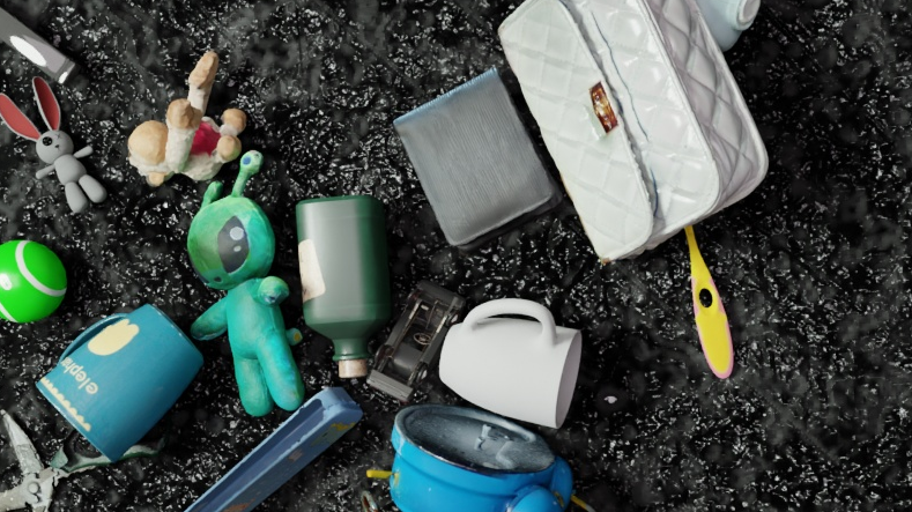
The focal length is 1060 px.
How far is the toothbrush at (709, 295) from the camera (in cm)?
75.8
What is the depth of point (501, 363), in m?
0.713
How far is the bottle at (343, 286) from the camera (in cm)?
78.7
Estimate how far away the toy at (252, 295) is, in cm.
80.1
